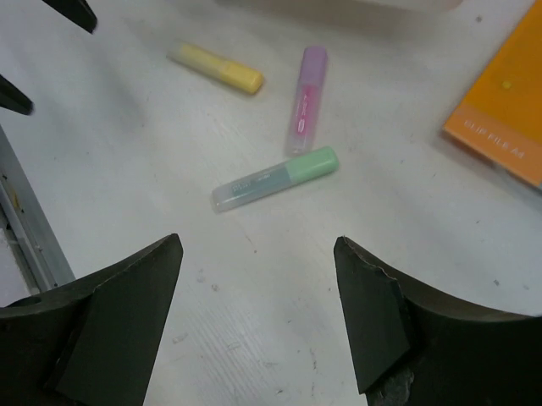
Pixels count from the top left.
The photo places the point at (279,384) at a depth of 10.4 inches.
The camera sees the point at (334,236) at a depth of 11.6 inches.
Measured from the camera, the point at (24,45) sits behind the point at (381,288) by 12.5 inches.
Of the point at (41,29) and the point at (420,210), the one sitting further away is the point at (41,29).
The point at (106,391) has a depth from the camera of 3.3 inches.
